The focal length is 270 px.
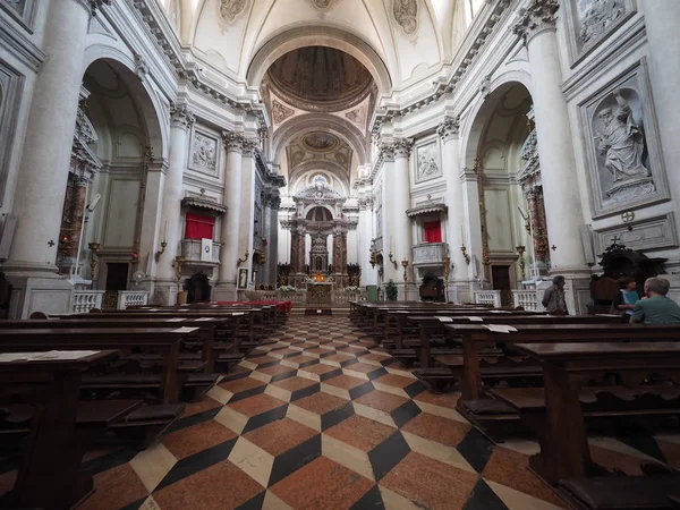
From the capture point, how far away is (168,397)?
1964mm

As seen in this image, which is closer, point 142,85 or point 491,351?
point 491,351

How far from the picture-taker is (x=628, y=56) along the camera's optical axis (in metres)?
4.58

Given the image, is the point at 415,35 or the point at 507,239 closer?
the point at 507,239

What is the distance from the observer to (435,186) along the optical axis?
11.2m

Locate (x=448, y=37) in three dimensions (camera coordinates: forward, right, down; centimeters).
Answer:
(1077, 424, -851)

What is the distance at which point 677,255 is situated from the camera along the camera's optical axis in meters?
3.90

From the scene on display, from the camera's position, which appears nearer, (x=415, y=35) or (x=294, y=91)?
(x=415, y=35)

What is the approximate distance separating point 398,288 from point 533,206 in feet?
17.8

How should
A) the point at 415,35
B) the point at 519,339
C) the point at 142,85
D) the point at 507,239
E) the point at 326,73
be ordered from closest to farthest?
the point at 519,339 < the point at 142,85 < the point at 507,239 < the point at 415,35 < the point at 326,73

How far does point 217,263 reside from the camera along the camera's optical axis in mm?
10344

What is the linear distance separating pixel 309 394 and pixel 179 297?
768cm

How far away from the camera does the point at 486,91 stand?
8.45m

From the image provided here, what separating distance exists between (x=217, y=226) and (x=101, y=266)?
3.77m

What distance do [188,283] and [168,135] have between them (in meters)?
5.20

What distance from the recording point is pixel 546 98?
581cm

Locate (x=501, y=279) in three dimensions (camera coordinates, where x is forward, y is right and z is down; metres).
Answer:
(9.88, 5.81, 0.88)

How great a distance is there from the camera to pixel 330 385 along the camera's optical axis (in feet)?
8.91

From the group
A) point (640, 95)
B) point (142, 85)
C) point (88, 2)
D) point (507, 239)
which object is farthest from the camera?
point (507, 239)

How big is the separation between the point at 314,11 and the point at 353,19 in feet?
5.97

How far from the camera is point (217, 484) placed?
1337 millimetres

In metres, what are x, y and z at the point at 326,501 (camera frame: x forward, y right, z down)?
(1.23, -0.06, 1.11)

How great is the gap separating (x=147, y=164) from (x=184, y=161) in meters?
1.25
